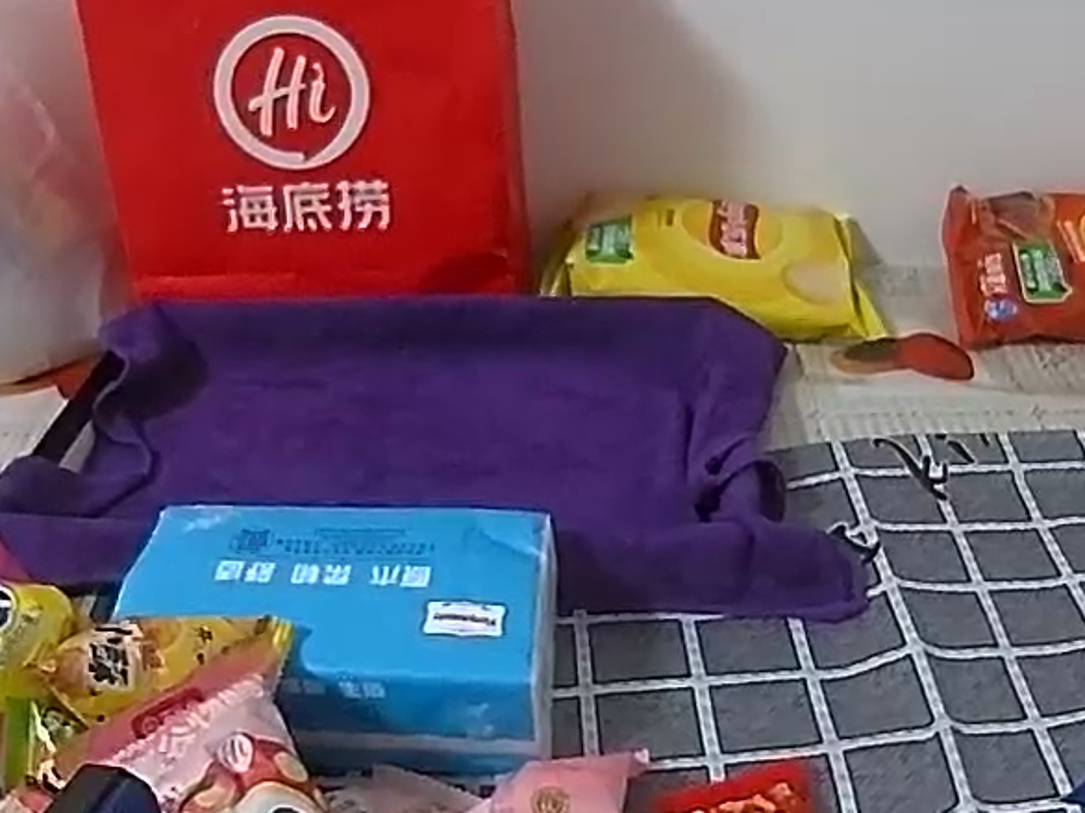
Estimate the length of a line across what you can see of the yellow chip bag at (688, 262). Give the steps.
True size ≈ 17.1 cm
Edges: (559, 250), (860, 280)
Apparent size = √((860 - 559)² + (280 - 250)²) = 302 px
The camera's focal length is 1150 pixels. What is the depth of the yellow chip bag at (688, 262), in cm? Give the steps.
Depth = focal length · true size / apparent size = 1150 · 17.1 / 302 = 65.1 cm
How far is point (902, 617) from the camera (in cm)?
44.4
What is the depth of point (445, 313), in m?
0.607
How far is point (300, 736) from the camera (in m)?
0.374
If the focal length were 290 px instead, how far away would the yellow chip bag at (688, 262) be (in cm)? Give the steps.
Depth = focal length · true size / apparent size = 290 · 17.1 / 302 = 16.4 cm
